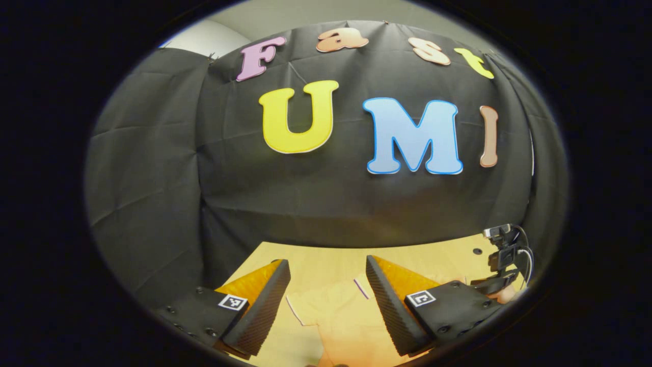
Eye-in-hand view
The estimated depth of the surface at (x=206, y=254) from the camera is 74.5 cm.
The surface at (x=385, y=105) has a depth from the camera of 54.5 cm.
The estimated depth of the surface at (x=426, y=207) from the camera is 58.0 cm.
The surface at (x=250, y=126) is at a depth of 67.4 cm.
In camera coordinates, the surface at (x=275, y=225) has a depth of 71.9 cm.
